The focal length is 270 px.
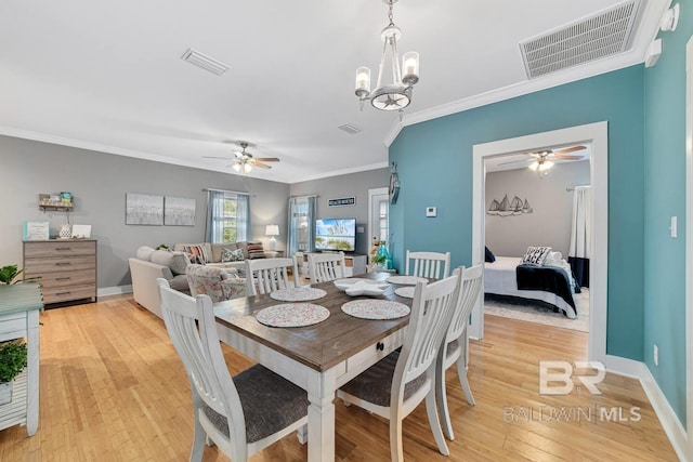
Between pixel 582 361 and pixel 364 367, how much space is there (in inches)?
98.8

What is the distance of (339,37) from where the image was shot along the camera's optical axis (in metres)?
2.02

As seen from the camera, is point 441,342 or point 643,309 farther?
point 643,309

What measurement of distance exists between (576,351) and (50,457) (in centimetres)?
397

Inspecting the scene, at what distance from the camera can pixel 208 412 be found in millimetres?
1157

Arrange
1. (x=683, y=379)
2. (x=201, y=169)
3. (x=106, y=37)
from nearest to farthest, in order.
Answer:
(x=683, y=379), (x=106, y=37), (x=201, y=169)

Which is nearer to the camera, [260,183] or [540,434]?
[540,434]

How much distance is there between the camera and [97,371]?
7.46ft

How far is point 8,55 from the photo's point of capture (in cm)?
224

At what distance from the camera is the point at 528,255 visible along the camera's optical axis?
4465 mm

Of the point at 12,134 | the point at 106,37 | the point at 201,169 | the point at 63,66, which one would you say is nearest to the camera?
the point at 106,37

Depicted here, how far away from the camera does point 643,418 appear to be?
1.73 m

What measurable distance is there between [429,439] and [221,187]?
20.6 ft

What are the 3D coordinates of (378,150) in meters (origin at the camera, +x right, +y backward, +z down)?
(0.58, -4.97, -1.45)

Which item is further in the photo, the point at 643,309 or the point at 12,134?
the point at 12,134

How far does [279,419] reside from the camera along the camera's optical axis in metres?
1.08

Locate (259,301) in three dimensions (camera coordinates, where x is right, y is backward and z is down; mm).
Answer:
(-517, -1626, 417)

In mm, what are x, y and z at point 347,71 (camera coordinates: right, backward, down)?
(5, -2465, -1431)

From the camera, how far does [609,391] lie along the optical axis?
2025mm

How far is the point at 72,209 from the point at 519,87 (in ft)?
21.2

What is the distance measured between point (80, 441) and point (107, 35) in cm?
267

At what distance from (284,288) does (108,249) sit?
4.60 meters

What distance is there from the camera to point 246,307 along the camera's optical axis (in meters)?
1.50
